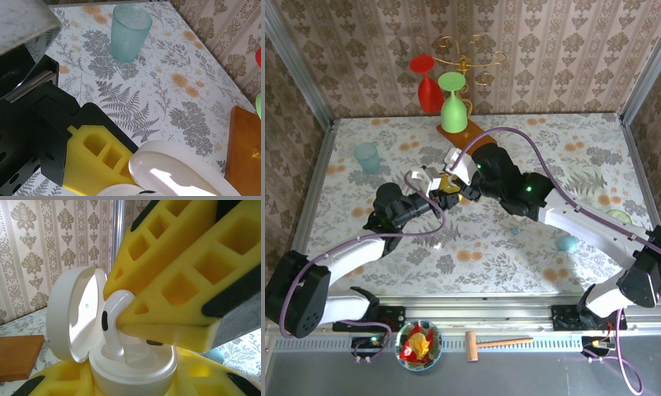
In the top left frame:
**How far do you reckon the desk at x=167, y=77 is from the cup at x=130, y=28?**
14.8 cm

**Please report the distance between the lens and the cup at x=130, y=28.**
41.3 cm

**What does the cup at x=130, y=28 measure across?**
7.1 cm

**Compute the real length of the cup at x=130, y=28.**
11.2 cm

